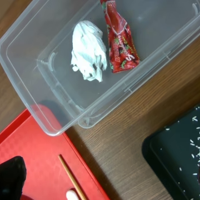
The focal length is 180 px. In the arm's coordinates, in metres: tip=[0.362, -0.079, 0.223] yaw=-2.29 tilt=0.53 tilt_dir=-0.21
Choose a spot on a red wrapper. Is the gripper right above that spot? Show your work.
Red wrapper: at (119, 36)
Where the gripper would land: (148, 123)
Error right in the image ≈ -0.049 m
Error up in the image ≈ 0.151 m
Image right, in the arm's axes = (cos(yaw), sin(yaw)) = (cos(-2.29), sin(-2.29)) = (-0.659, -0.752)
Image up, in the arm's axes = (-sin(yaw), cos(yaw)) = (0.752, -0.659)
Move = error right * image right + error up * image up = -0.049 * (-0.659, -0.752) + 0.151 * (0.752, -0.659) = (0.146, -0.063) m
Target = tip + move = (0.362, -0.079) + (0.146, -0.063) = (0.508, -0.142) m
Length of the move = sqrt(0.146^2 + (-0.063)^2) = 0.159 m
Lined up (within 0.02 m)? 0.159 >= 0.02, so no
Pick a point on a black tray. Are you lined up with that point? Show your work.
Black tray: at (169, 150)
Where the gripper would land: (148, 123)
Error right in the image ≈ 0.034 m
Error up in the image ≈ -0.045 m
Image right, in the arm's axes = (cos(yaw), sin(yaw)) = (cos(-2.29), sin(-2.29)) = (-0.659, -0.752)
Image up, in the arm's axes = (-sin(yaw), cos(yaw)) = (0.752, -0.659)
Move = error right * image right + error up * image up = 0.034 * (-0.659, -0.752) + (-0.045) * (0.752, -0.659) = (-0.056, 0.004) m
Target = tip + move = (0.362, -0.079) + (-0.056, 0.004) = (0.306, -0.075) m
Length of the move = sqrt((-0.056)^2 + 0.004^2) = 0.056 m
Lined up (within 0.02 m)? 0.056 >= 0.02, so no
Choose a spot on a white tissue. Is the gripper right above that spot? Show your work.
White tissue: at (88, 50)
Where the gripper would land: (148, 123)
Error right in the image ≈ -0.101 m
Error up in the image ≈ 0.128 m
Image right, in the arm's axes = (cos(yaw), sin(yaw)) = (cos(-2.29), sin(-2.29)) = (-0.659, -0.752)
Image up, in the arm's axes = (-sin(yaw), cos(yaw)) = (0.752, -0.659)
Move = error right * image right + error up * image up = -0.101 * (-0.659, -0.752) + 0.128 * (0.752, -0.659) = (0.163, -0.008) m
Target = tip + move = (0.362, -0.079) + (0.163, -0.008) = (0.525, -0.087) m
Length of the move = sqrt(0.163^2 + (-0.008)^2) = 0.163 m
Lined up (within 0.02 m)? 0.163 >= 0.02, so no
